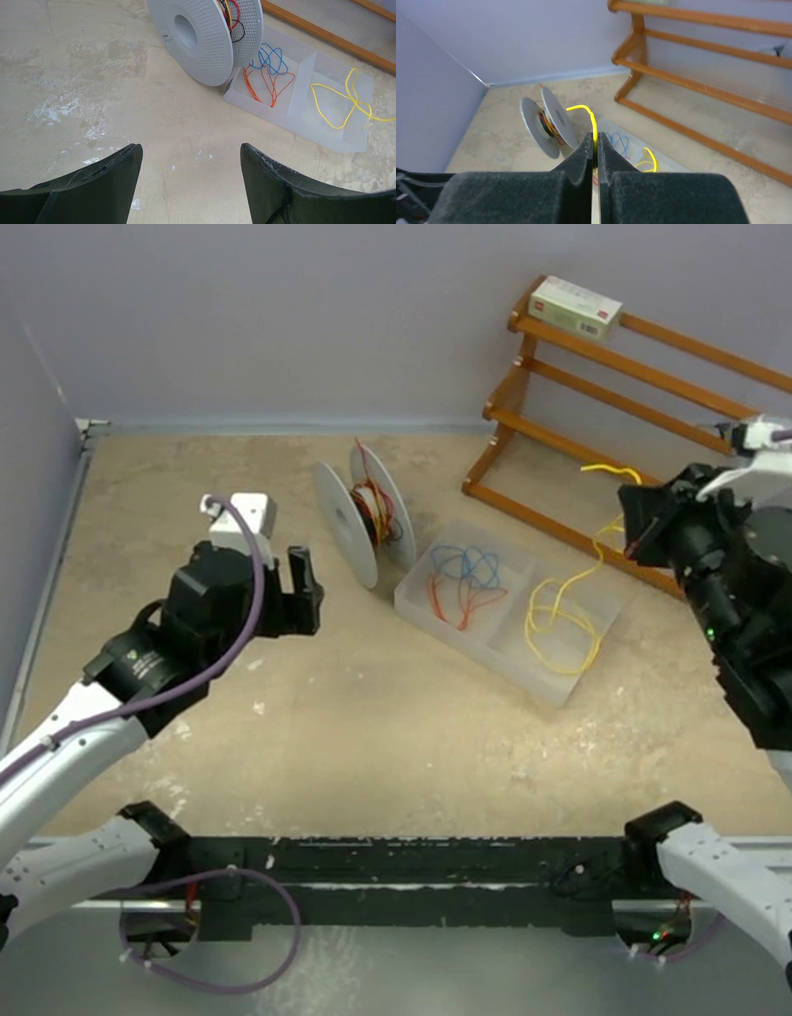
depth of the spot at (418, 108)
729 millimeters
how about the spot at (501, 65), is it farther than 700 millimeters from the camera
Yes or no?
Yes
how far away is the spot at (465, 22) from the camera in this shot
691 millimeters
What's the distance to the spot at (650, 83) from the camera position?
672 millimeters
